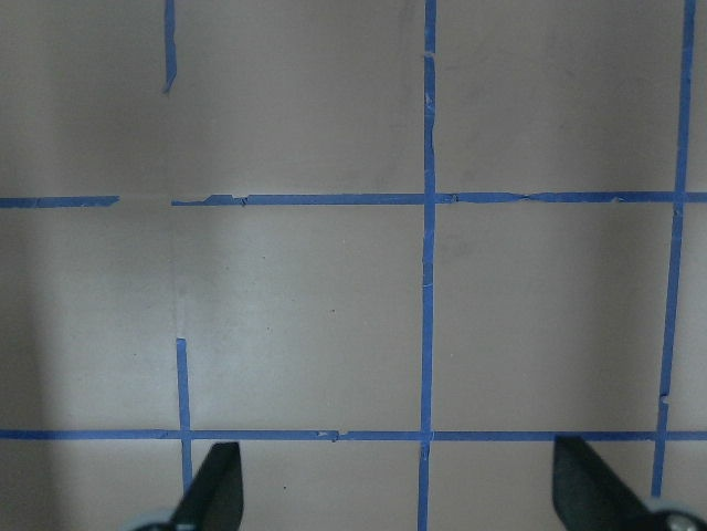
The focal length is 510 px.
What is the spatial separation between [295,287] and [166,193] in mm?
155

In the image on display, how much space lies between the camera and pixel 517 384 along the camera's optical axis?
51.8 centimetres

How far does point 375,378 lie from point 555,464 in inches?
15.04

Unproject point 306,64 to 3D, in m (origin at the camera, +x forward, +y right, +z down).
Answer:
(0.482, -0.046, -0.188)

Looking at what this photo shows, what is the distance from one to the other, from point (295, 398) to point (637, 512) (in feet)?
1.441

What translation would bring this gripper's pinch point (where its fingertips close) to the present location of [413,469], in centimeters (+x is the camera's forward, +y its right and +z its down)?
(37.1, 4.8, 15.3)

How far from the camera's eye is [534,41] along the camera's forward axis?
0.475 metres

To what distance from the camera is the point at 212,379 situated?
523mm

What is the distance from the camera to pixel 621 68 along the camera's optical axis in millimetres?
476

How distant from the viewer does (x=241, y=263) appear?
1.664 feet

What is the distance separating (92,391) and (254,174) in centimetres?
27.9

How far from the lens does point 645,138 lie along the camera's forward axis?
0.484 metres

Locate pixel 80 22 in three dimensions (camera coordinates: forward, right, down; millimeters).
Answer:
(481, -259, -228)

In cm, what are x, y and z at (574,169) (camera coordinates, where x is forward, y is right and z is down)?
(48.9, 20.9, -9.1)

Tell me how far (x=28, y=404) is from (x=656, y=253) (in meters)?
0.652

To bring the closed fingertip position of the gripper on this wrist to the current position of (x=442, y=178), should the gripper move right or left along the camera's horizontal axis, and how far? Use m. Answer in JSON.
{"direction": "right", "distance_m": 0.071}

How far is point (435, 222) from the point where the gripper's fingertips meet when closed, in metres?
0.359

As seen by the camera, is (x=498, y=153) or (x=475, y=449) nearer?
(x=498, y=153)

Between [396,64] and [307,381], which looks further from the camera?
[307,381]

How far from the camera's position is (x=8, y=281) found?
1.687 ft

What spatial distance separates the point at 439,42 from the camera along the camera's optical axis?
0.477m

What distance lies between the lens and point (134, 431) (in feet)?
1.745

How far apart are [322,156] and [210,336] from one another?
8.31 inches

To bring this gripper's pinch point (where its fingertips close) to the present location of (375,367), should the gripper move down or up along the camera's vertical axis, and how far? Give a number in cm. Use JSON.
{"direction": "down", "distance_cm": 4.5}
